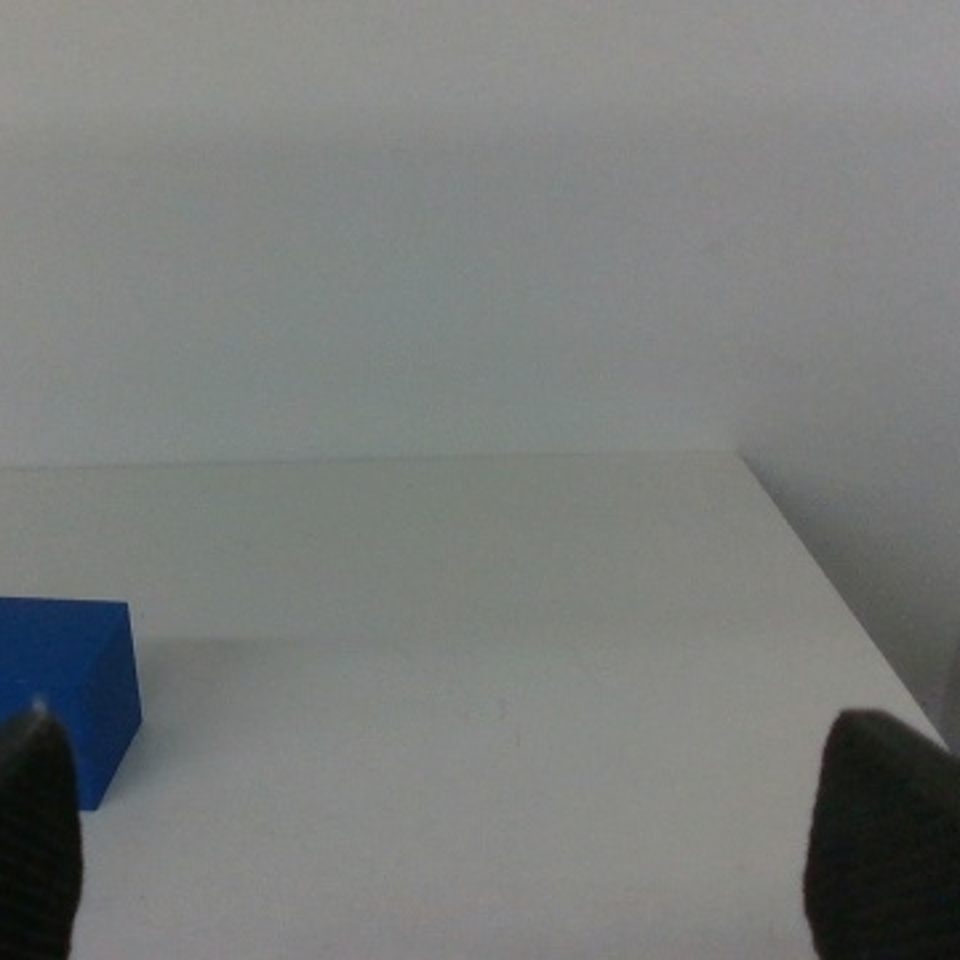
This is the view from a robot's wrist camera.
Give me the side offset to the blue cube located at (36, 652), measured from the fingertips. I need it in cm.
Left by 12.0 cm.

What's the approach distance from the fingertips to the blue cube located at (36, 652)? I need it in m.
About 0.248 m.

